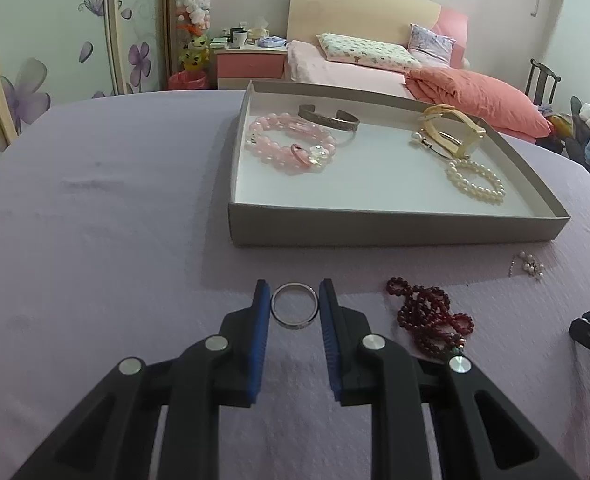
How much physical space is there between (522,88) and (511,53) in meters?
0.474

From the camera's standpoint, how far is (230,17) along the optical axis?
154.2cm

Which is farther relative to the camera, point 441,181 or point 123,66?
point 123,66

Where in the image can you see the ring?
(294,305)

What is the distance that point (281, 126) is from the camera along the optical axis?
10.51 inches

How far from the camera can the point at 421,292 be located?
0.513 ft

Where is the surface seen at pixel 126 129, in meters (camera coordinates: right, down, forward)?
(-0.187, -0.118, 0.259)

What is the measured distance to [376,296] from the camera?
16.5 cm

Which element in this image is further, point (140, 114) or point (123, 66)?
point (123, 66)

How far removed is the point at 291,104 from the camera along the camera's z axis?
0.971 feet

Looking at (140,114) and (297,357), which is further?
(140,114)

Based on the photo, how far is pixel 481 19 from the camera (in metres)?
1.525

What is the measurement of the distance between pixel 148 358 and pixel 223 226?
98 millimetres

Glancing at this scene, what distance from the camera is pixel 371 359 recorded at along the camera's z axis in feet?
0.237

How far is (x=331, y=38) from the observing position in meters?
1.530

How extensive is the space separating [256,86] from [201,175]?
0.141 metres

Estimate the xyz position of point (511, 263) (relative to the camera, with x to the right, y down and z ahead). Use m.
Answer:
(0.184, 0.024, 0.192)

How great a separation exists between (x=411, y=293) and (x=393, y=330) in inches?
0.98
